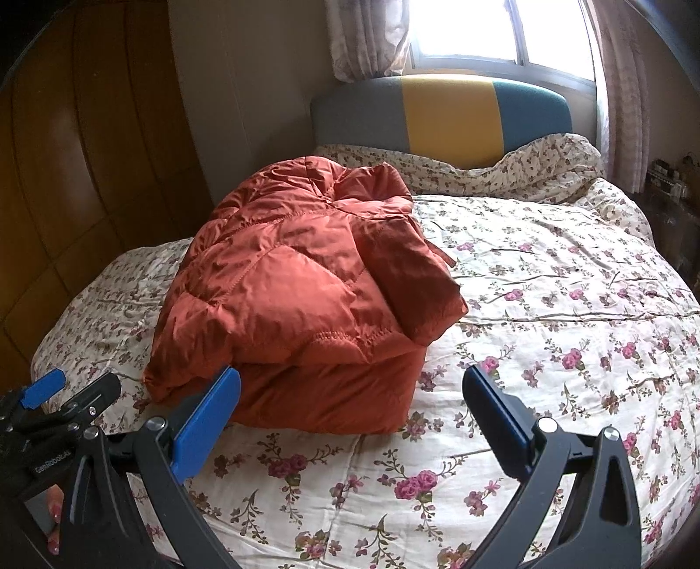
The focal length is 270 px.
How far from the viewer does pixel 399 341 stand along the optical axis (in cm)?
17.8

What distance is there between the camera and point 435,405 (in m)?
0.201

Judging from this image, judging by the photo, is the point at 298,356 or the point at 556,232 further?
the point at 556,232

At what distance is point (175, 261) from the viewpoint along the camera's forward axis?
18.51 inches

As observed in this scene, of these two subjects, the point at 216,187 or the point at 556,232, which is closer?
the point at 556,232

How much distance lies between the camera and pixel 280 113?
126.9 cm

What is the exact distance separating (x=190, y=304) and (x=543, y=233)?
48.5 cm

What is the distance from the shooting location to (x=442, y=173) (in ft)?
2.967

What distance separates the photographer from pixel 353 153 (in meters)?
1.004

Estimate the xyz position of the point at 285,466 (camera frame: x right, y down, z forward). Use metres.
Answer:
(-0.051, 0.137, 0.178)

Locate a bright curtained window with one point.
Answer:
[495,31]

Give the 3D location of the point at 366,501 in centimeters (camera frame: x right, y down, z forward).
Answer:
(1.3, 14.8, 15.0)

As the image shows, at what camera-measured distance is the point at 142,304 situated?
0.367m

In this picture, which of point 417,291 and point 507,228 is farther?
point 507,228

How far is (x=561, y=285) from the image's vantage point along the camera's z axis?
0.263m

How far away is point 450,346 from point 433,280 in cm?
9.9

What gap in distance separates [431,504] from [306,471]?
0.097 metres

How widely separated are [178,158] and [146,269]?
1256mm
